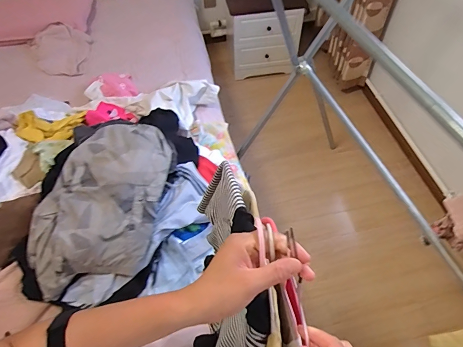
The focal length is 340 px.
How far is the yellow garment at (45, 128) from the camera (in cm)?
123.5
